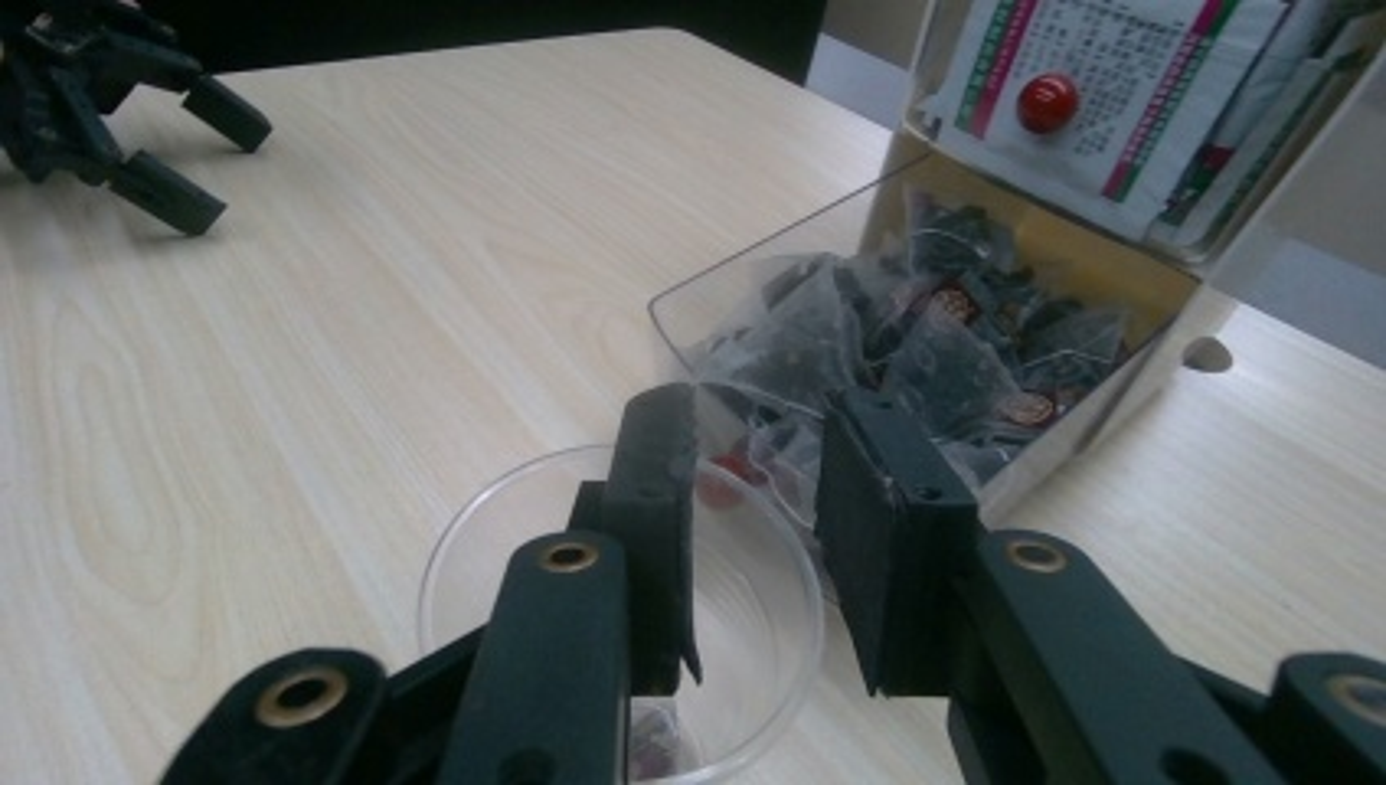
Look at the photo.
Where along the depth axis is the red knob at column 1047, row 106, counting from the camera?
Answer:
Measured from the camera, the red knob at column 1047, row 106 is 21.3 cm away.
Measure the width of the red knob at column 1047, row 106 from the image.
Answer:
For the red knob at column 1047, row 106, the width is 1.7 cm.
